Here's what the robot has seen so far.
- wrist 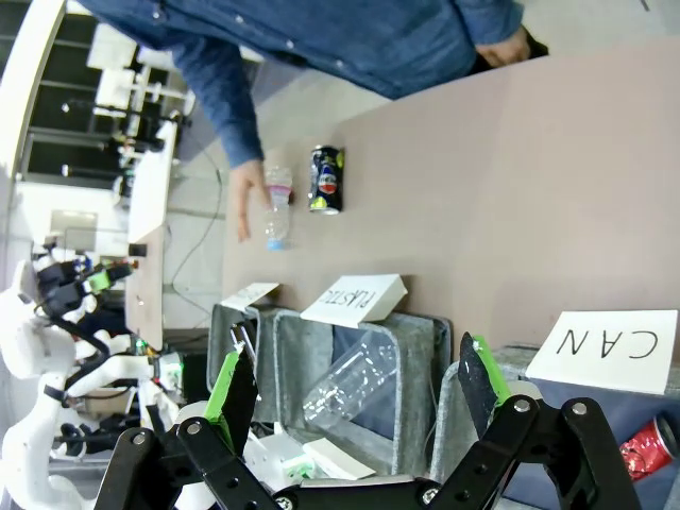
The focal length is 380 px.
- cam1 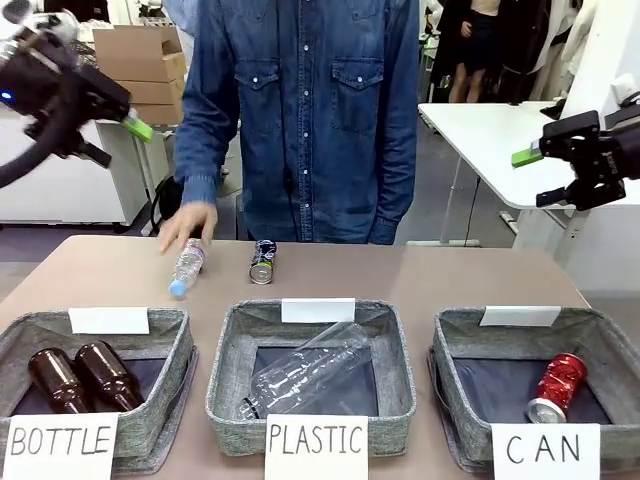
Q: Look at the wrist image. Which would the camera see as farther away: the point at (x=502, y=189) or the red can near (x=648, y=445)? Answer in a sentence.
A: Comparing the red can near (x=648, y=445) and the point at (x=502, y=189), the more distant object is the point at (x=502, y=189).
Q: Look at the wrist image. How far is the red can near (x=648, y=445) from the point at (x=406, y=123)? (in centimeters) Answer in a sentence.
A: The distance separating the red can near (x=648, y=445) and the point at (x=406, y=123) is roughly 51.7 cm.
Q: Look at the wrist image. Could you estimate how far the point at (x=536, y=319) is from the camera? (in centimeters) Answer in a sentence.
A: The camera is separated from the point at (x=536, y=319) by 38.8 cm.
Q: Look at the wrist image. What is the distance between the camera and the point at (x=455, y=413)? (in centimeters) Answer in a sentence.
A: The camera sees the point at (x=455, y=413) at a depth of 36.9 cm.
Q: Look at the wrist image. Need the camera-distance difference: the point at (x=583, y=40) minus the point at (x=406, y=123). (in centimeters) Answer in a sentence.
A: Seen from the camera, the point at (x=583, y=40) lies further off than the point at (x=406, y=123) by about 45.6 cm.
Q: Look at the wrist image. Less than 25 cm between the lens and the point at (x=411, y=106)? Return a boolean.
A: false
